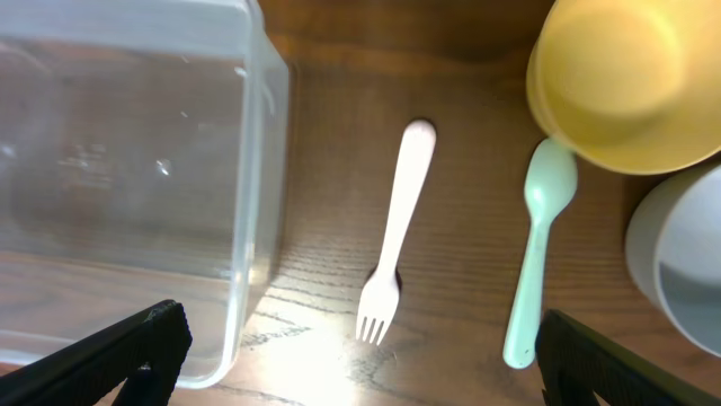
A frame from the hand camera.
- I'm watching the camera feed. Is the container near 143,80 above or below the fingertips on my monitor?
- Above
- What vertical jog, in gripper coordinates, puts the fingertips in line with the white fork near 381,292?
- 0.089 metres down
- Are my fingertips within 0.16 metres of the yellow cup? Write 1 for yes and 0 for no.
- 0
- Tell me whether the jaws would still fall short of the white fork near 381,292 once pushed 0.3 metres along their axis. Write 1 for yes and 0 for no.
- 0
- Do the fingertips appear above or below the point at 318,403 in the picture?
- Above
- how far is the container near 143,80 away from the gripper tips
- About 0.245 metres
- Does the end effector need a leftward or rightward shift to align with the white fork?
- Right
